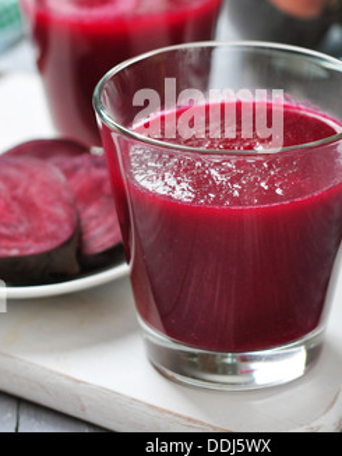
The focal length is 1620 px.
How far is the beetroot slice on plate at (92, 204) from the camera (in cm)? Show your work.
Edges: (77, 155), (107, 264)
Actual size: about 3.9 cm
Apparent size = sqrt((107 - 77)^2 + (264 - 155)^2) = 113 px
Distance = focal length * actual size / apparent size = 1620 * 3.9 / 113 = 55.9 cm
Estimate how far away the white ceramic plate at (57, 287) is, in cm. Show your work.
Edges: (0, 297), (128, 271)
Actual size: about 4.3 cm
Apparent size = sqrt((128 - 0)^2 + (297 - 271)^2) = 131 px
Distance = focal length * actual size / apparent size = 1620 * 4.3 / 131 = 53.2 cm
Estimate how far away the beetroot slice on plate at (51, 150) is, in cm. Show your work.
Edges: (3, 154), (89, 150)
Actual size: about 3.1 cm
Apparent size = sqrt((89 - 3)^2 + (154 - 150)^2) = 86 px
Distance = focal length * actual size / apparent size = 1620 * 3.1 / 86 = 58.4 cm
